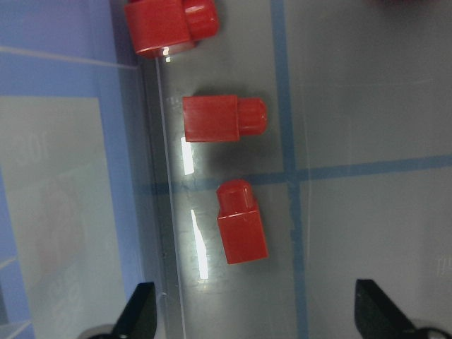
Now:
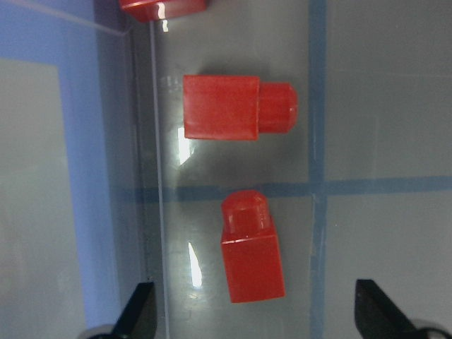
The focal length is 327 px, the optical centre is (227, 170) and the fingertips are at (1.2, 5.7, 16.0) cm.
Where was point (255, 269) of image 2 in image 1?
[243, 236]
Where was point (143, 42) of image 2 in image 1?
[151, 73]
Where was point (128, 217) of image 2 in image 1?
[147, 206]
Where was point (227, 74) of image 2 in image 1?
[213, 94]
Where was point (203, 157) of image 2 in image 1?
[200, 156]
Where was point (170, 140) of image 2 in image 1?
[175, 144]
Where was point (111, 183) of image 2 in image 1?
[134, 179]
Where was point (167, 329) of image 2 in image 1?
[181, 296]
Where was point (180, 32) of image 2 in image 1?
[178, 64]
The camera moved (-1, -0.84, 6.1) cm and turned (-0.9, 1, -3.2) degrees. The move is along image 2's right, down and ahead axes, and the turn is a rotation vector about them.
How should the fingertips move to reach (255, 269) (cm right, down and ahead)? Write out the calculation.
Match in image 1: (243, 236)
Lens distortion: small
With the camera's turn undone = (243, 236) rotated by (0.9, -1, 3.2) degrees = (234, 231)
Parallax in y = 231 - 269 = -38 px
Pixels from centre = 231 - 170 = 61 px
Depth = (focal length * move down - pixels from centre * move ahead) / parallax = (327 * (-0.84) - 61 * 6.1) / (-38) = (-274.68 - 372.1) / (-38) = -646.78 / (-38) = 17.0 cm
Right of the camera = (x - centre x) * depth / focal length = (255 - 227) * 17.0 / 327 = 1.5 cm
Down from the camera = (y - centre y) * depth / focal length = (269 - 170) * 17.0 / 327 = 5.1 cm
Offset = (right, down, depth) - fingertips = (1.5, 5.1, 17.0) - (1.2, 5.7, 16.0) = (0.3, -0.6, 1.0) cm
If I closed now, would that point be between the fingertips? maybe
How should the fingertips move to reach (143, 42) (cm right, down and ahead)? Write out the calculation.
Match in image 1: (151, 73)
Lens distortion: small
With the camera's turn undone = (151, 73) rotated by (0.9, -1, 3.2) degrees = (150, 63)
Parallax in y = 63 - 42 = 21 px
Pixels from centre = 63 - 170 = -107 px
Depth = (focal length * move down - pixels from centre * move ahead) / parallax = (327 * (-0.84) - (-107) * 6.1) / 21 = (-274.68 - (-652.7)) / 21 = 378.02 / 21 = 18.0 cm
Right of the camera = (x - centre x) * depth / focal length = (143 - 227) * 18.0 / 327 = -4.6 cm
Down from the camera = (y - centre y) * depth / focal length = (42 - 170) * 18.0 / 327 = -7.0 cm
Offset = (right, down, depth) - fingertips = (-4.6, -7.0, 18.0) - (1.2, 5.7, 16.0) = (-5.8, -12.7, 2.0) cm
If I closed now, would that point be between the fingertips? no
